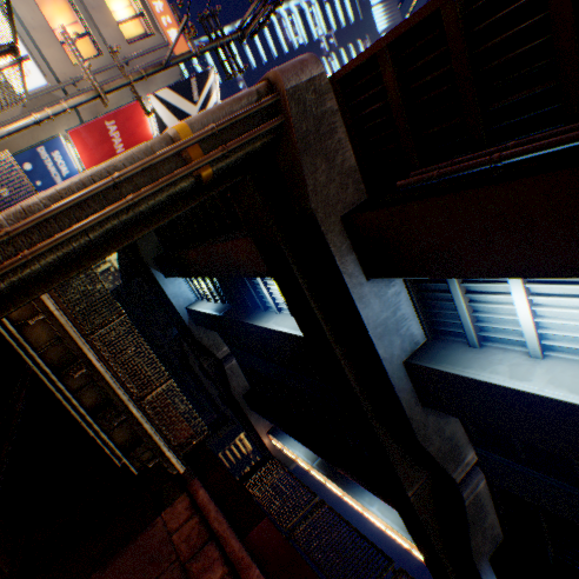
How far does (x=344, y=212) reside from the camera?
11.5 meters

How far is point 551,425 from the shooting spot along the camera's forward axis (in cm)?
983

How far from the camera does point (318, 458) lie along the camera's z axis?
110 feet

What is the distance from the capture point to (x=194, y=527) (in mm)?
9585

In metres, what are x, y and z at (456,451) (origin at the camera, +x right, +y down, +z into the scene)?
(6.50, 6.43, 14.88)

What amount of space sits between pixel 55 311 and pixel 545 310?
1278 centimetres

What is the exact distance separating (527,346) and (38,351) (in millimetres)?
14465

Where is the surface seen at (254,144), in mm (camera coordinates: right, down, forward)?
(-986, -3857, 10487)

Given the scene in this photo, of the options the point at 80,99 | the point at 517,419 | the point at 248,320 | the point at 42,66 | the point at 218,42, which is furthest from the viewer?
the point at 248,320

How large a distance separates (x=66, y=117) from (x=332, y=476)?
30862 mm

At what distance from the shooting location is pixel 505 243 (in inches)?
321

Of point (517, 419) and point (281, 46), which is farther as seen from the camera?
point (281, 46)

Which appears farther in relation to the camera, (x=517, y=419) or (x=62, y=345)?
(x=62, y=345)

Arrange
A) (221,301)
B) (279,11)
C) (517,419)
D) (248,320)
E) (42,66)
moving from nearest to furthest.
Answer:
(517,419) < (42,66) < (248,320) < (221,301) < (279,11)

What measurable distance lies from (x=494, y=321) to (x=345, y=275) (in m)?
4.54

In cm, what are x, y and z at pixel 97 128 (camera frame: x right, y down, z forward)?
(-988, -812, 1929)

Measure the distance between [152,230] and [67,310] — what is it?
391 centimetres

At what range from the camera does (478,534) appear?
52.5ft

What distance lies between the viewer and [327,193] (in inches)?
440

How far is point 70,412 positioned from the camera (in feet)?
74.3

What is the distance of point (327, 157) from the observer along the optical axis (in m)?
11.1

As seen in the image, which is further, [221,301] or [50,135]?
[221,301]

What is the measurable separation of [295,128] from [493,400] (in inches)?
367
